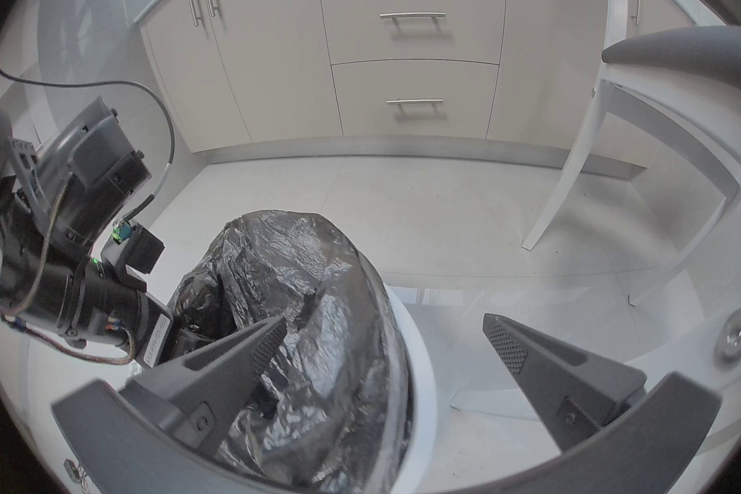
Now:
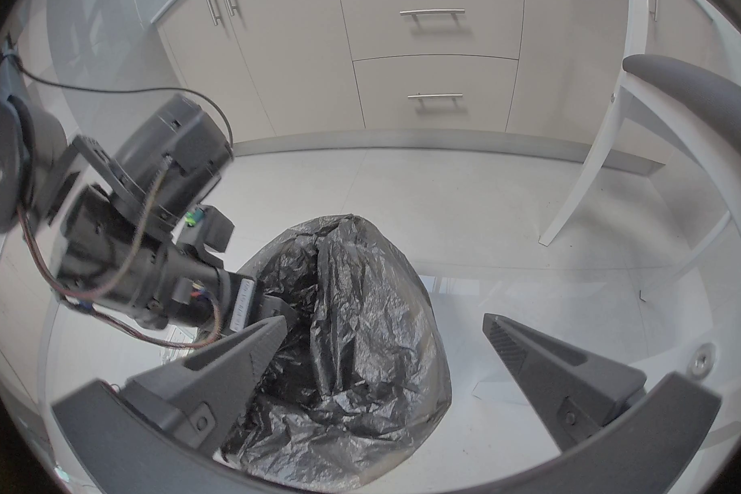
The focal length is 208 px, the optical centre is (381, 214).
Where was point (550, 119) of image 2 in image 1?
[530, 125]
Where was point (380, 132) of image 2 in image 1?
[359, 139]
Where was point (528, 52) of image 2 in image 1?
[508, 58]
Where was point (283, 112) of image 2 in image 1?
[260, 117]
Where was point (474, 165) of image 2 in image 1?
[454, 173]
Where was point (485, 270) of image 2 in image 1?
[468, 279]
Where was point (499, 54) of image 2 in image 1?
[480, 59]
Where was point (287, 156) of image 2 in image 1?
[263, 163]
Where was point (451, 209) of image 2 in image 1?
[431, 217]
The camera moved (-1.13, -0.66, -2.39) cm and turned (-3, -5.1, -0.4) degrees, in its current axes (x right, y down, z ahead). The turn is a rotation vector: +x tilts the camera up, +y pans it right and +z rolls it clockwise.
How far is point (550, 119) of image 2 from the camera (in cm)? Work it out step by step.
Same point in image 1: (530, 125)
Lens distortion: too large to triangulate
Estimated depth ~ 48.9 cm
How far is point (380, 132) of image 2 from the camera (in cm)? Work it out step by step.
Same point in image 1: (359, 139)
Lens distortion: small
Without the rotation = (359, 139) rotated by (3, 5.1, 0.4) degrees = (378, 127)
Disparity in y = 127 - 132 = -5 px, too small to triangulate
Estimated depth ~ 72.9 cm
